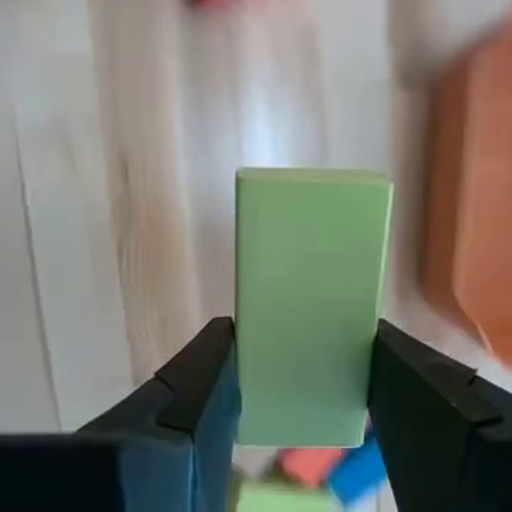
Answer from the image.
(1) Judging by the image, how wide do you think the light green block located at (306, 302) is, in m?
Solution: Approximately 0.029 meters.
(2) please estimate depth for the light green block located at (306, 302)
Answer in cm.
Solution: Approximately 9.3 centimeters.
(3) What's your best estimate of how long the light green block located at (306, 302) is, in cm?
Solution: Approximately 6.2 centimeters.
